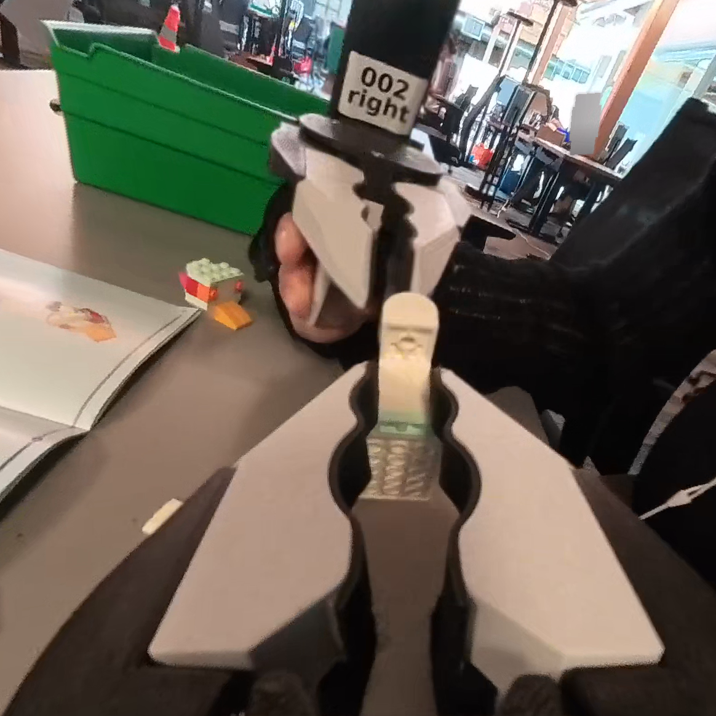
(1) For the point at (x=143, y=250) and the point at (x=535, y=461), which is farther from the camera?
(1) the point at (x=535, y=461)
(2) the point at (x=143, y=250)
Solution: 2
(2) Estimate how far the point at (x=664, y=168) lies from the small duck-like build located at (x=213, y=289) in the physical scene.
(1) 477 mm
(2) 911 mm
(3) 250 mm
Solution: 2
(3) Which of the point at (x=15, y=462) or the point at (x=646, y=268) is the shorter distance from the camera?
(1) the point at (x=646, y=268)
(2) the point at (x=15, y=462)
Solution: 2
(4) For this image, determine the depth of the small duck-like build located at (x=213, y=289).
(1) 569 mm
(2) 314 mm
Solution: 2
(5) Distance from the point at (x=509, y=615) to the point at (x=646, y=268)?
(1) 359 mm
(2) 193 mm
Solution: 1
